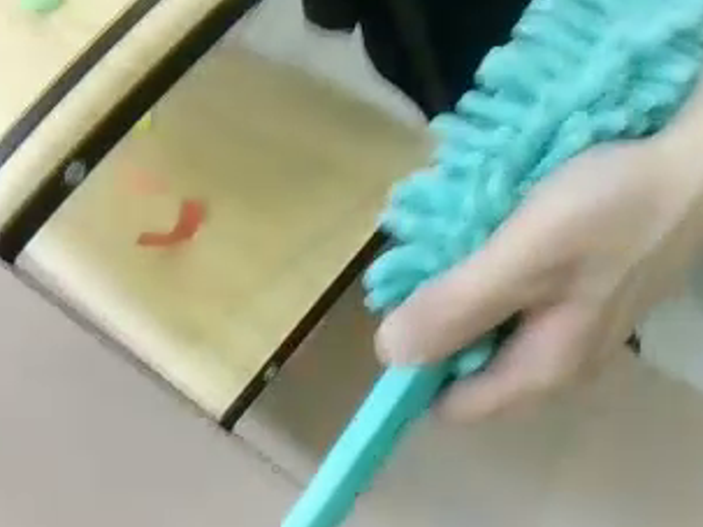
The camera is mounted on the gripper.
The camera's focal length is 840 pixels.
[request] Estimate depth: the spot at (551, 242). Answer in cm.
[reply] approx. 24.2 centimeters
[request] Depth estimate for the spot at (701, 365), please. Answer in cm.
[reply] approx. 134.2 centimeters
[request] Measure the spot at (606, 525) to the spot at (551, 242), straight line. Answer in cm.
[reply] approx. 30.9 centimeters
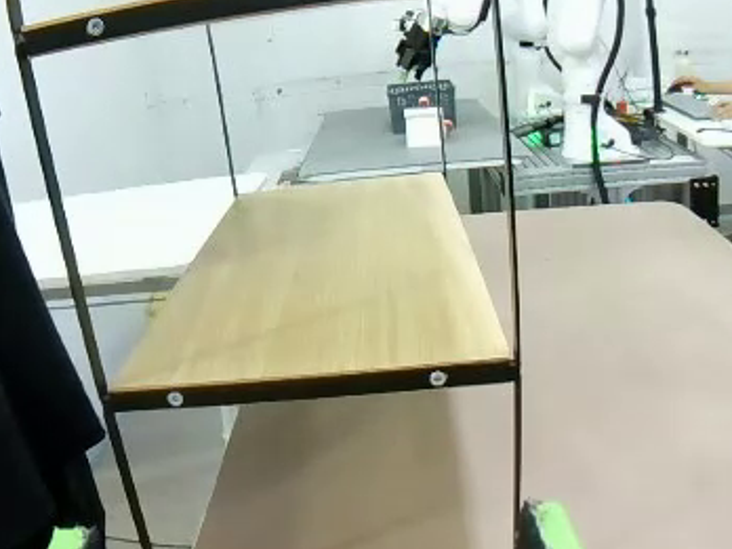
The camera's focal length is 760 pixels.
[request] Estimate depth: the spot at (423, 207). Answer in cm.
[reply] approx. 60.4 centimeters
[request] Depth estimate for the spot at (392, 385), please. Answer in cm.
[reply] approx. 35.4 centimeters
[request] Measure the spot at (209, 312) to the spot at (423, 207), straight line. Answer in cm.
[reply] approx. 22.8 centimeters
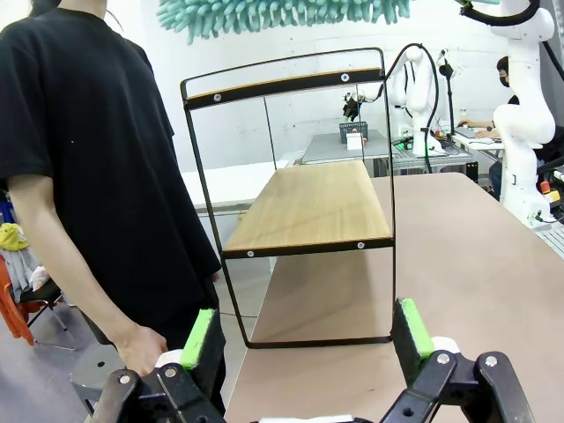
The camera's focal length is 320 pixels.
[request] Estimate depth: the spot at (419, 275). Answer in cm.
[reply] approx. 52.6 centimeters
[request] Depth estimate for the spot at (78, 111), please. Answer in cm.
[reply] approx. 36.7 centimeters
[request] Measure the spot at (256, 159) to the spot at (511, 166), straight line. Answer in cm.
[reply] approx. 305.2 centimeters
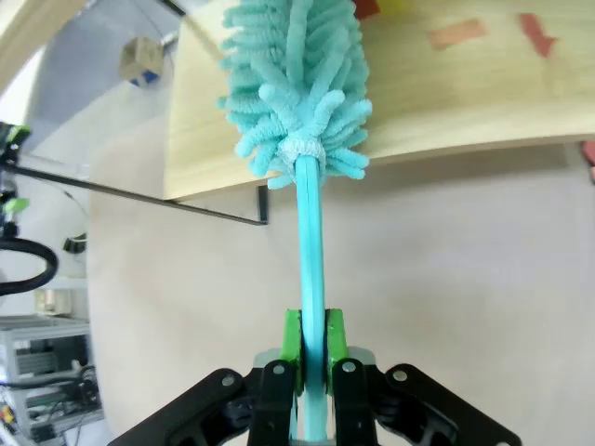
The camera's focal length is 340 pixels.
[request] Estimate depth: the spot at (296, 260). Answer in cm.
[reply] approx. 38.8 centimeters
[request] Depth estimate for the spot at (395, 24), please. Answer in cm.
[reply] approx. 19.8 centimeters
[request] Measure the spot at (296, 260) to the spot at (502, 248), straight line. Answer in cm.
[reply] approx. 23.0 centimeters
